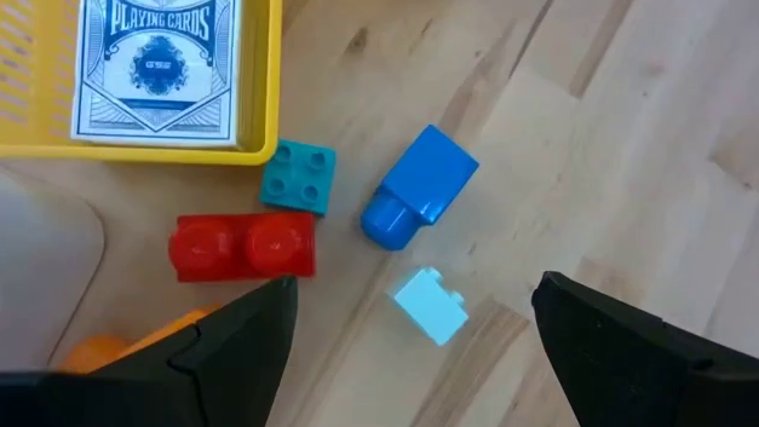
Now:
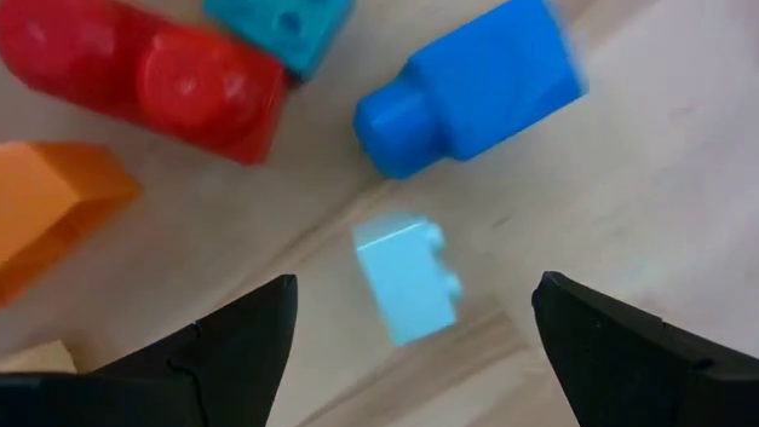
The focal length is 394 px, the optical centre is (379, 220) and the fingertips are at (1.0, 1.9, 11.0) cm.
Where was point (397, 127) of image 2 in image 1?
[388, 220]
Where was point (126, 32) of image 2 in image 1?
[236, 230]
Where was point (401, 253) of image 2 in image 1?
[420, 290]
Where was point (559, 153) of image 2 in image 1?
[487, 196]
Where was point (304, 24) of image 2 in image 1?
[318, 189]
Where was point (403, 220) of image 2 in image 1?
[413, 271]
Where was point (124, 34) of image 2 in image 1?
[235, 231]
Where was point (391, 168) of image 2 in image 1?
[393, 244]
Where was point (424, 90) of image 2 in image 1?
[394, 195]
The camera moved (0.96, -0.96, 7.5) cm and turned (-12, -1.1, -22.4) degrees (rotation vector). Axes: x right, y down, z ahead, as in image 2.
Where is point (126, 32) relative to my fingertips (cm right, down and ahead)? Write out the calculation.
In image 1: (236, 230)
Lens distortion: small
Without the rotation = (236, 230) rotated by (12, 1.1, 22.4) degrees = (263, 93)
Parallax in x = 263 - 126 = 137 px
Pixels from centre = 263 - 379 = -116 px
Depth = (focal length × move right - pixels from centre × move ahead) / parallax = (394 × 0.96 - (-116) × 7.5) / 137 = (378.24 - (-870)) / 137 = 1248.24 / 137 = 9.1 cm
Right of the camera ≈ -6.0 cm
Down from the camera ≈ -4.4 cm
From the fingertips = (right, down, depth) - fingertips = (-6.0, -4.4, 9.1) - (1.0, 1.9, 11.0) = (-7.0, -6.3, -1.9) cm
Between the fingers? no
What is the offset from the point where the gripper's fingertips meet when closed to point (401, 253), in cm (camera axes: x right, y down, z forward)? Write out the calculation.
In image 1: (420, 290)
Lens distortion: small
Without the rotation = (420, 290) rotated by (12, 1.1, 22.4) degrees = (413, 220)
Parallax in y = 220 - 253 = -33 px
Pixels from centre = 220 - 220 = 0 px
Depth = (focal length × move down - pixels from centre × move ahead) / parallax = (394 × (-0.96) - 0 × 7.5) / (-33) = (-378.24 - 0) / (-33) = -378.24 / (-33) = 11.5 cm
Right of the camera = (x - centre x) × depth / focal length = (401 - 379) × 11.5 / 394 = 0.6 cm
Down from the camera = (y - centre y) × depth / focal length = (253 - 220) × 11.5 / 394 = 1.0 cm
From the fingertips = (right, down, depth) - fingertips = (0.6, 1.0, 11.5) - (1.0, 1.9, 11.0) = (-0.4, -0.9, 0.5) cm
Between the fingers? maybe
